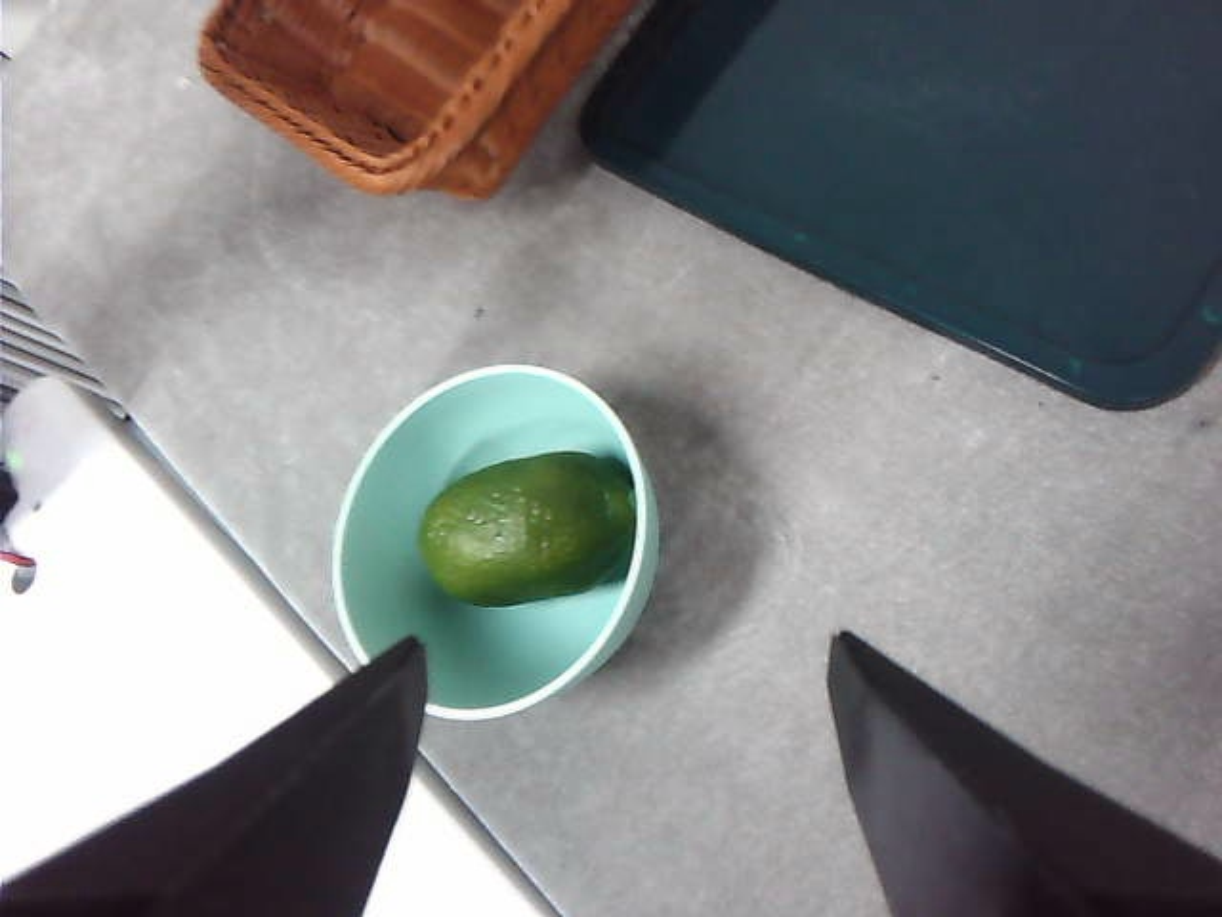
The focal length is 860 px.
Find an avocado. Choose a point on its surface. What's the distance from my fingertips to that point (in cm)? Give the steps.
Where the fingertips would meet: pixel (633, 662), depth ≈ 12.3 cm
Avocado: pixel (531, 528), depth ≈ 28.8 cm
Forward = object depth - fingertip depth = 28.8 - 12.3 = 16.5 cm
Right of the fingertips ≈ -3.3 cm
Down from the fingertips ≈ -0.5 cm
Straight-line distance = √(forward² + right² + down²) = √(16.5² + (-3.3)² + (-0.5)²) = 16.8 cm
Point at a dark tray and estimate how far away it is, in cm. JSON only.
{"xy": [957, 172], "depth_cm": 31.7}
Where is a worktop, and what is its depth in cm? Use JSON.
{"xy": [898, 516], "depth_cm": 29.3}
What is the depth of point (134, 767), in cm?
38.4
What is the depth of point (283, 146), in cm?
47.7
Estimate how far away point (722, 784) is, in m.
0.29
